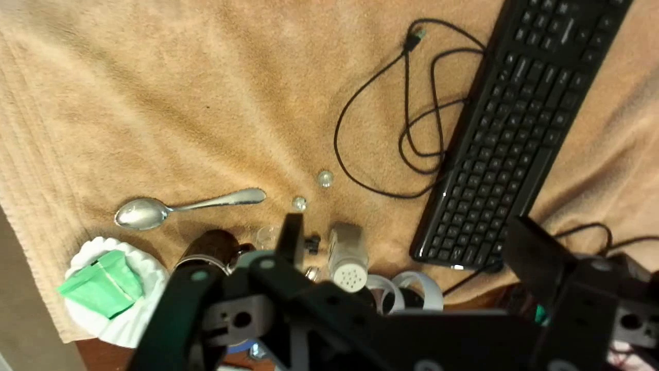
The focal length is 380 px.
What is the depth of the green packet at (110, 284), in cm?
49.0
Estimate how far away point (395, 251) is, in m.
0.54
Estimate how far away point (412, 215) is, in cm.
52.2
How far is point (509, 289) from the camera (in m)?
0.57
